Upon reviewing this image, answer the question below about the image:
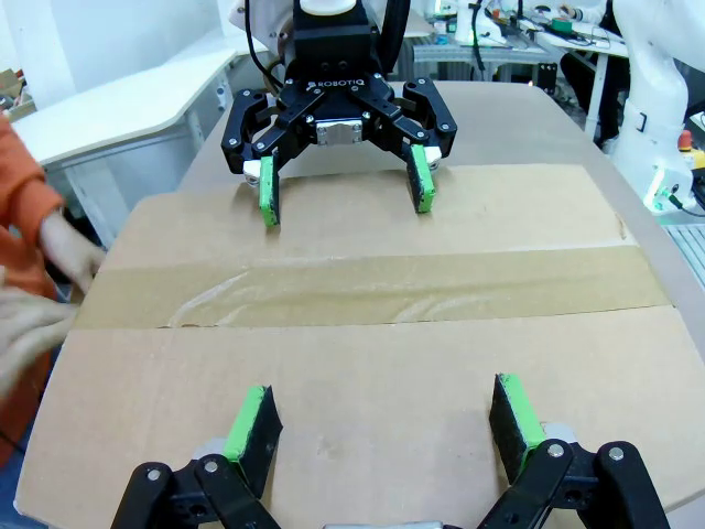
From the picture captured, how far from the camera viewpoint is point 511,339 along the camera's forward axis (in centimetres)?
16.1

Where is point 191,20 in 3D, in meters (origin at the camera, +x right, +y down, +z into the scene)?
(-0.955, -1.482, 1.907)

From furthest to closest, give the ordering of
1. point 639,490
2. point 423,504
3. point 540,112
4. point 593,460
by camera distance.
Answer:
point 540,112, point 423,504, point 593,460, point 639,490

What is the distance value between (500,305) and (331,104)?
0.557 ft

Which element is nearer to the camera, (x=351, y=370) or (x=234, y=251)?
(x=351, y=370)

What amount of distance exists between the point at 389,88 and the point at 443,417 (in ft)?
0.702

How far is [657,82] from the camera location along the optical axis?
1.444ft

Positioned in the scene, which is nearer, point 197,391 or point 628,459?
point 628,459

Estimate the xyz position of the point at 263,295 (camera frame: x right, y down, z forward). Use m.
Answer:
(-0.046, 0.013, 0.203)

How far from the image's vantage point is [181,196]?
0.892 feet

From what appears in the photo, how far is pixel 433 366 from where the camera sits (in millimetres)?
156

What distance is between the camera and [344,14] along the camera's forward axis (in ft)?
0.767

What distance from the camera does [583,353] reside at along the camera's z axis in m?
0.151

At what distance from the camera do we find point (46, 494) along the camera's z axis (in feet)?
0.381

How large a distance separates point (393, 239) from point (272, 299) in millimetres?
76

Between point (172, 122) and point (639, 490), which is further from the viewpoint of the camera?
point (172, 122)

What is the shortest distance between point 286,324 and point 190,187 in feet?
1.232

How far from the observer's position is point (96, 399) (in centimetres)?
15.3

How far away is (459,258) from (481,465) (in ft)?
0.379

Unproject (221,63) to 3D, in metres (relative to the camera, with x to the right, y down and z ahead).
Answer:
(-0.351, -0.558, 0.938)

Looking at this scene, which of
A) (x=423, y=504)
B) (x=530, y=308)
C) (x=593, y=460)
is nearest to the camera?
(x=593, y=460)

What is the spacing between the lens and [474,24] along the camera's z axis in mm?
1191

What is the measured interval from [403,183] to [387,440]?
0.582 feet
